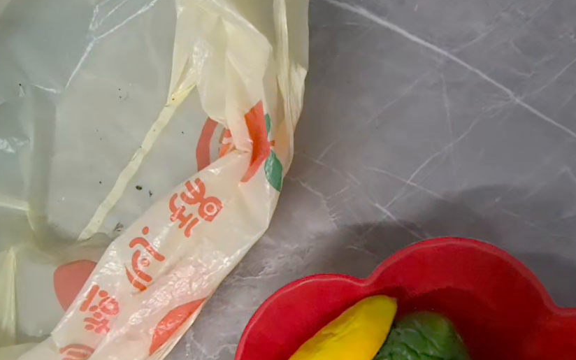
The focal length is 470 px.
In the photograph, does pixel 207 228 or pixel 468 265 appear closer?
pixel 468 265

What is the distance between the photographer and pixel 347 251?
27.9 centimetres

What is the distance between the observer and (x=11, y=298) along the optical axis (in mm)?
358

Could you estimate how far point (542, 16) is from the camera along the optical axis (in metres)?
0.274

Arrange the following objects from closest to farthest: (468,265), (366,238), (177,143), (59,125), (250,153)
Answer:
(468,265) → (250,153) → (366,238) → (177,143) → (59,125)

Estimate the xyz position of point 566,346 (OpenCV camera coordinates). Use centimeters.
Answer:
(12.5, 6.9, 19.1)

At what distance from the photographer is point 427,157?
276 millimetres

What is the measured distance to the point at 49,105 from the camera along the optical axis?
396 millimetres

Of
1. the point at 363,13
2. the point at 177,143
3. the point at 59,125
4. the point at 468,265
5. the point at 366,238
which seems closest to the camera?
the point at 468,265

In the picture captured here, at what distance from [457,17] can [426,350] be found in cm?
19.3

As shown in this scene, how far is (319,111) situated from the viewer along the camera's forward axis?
12.21 inches

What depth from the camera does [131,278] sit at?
26.1cm

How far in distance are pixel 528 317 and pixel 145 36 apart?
12.45 inches

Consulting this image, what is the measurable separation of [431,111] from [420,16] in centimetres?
5.9

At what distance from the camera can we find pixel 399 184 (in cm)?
27.8

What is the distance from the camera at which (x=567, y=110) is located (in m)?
0.254

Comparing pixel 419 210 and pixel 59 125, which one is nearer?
pixel 419 210

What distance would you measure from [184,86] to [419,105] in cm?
16.4

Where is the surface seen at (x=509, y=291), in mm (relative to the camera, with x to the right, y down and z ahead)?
(103, 48, 203)

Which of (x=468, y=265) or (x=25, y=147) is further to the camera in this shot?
(x=25, y=147)

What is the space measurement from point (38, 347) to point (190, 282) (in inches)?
3.98

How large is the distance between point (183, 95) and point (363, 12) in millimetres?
133

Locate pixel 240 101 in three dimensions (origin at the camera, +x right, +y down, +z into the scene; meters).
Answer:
(-0.022, -0.037, 0.259)
